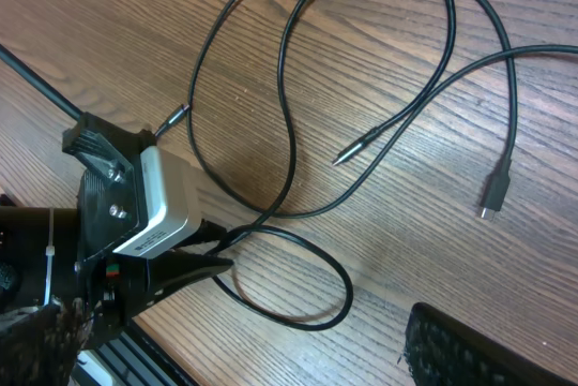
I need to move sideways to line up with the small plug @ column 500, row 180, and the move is 16.5 cm to the right.
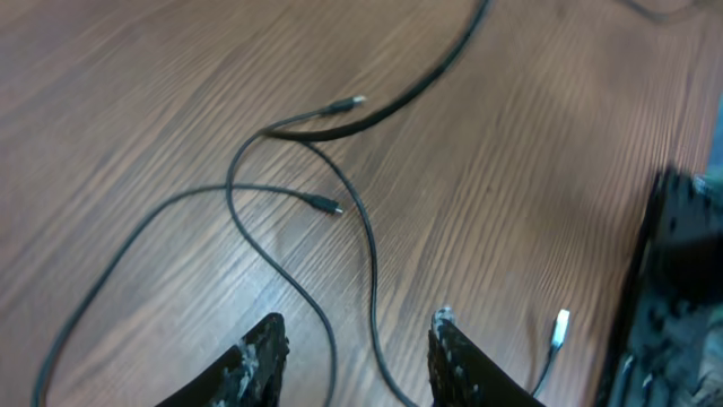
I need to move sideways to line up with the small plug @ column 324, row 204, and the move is 3.6 cm to the left.
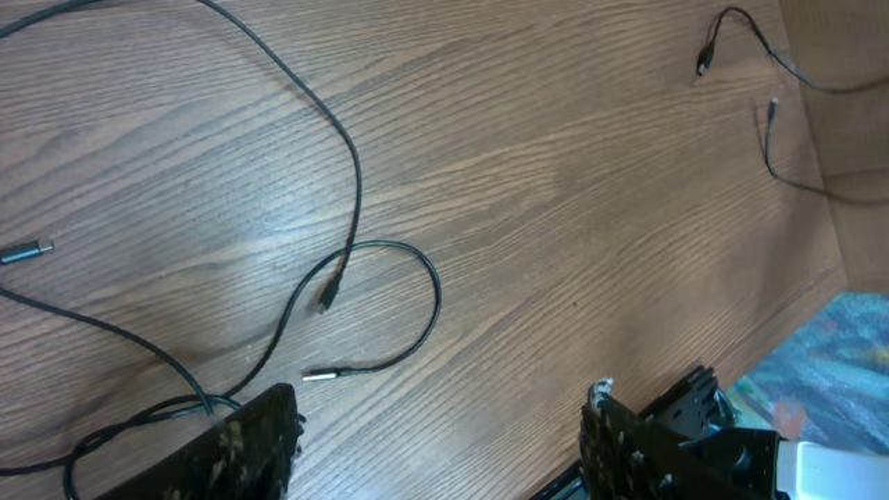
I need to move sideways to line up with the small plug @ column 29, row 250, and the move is 29.4 cm to the left.
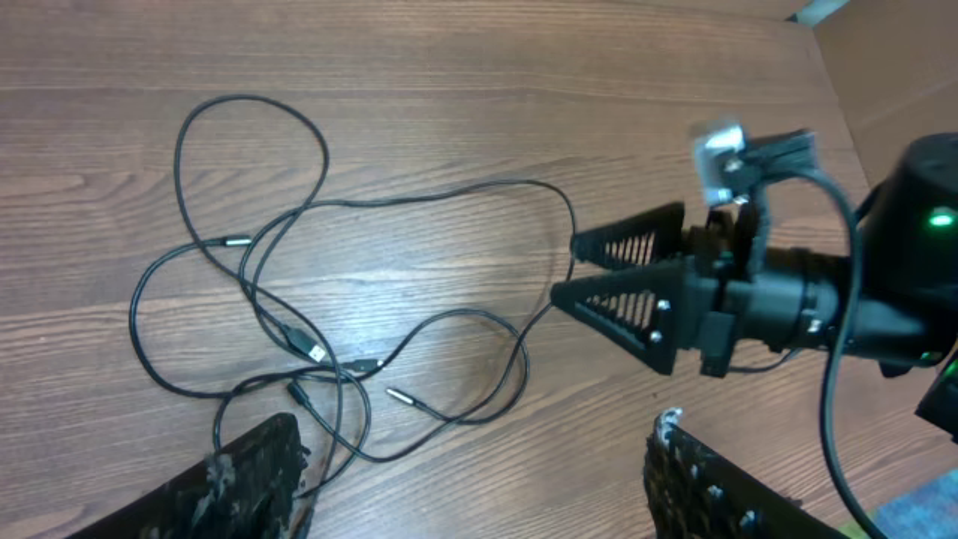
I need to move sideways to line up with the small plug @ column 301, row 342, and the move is 17.3 cm to the left.
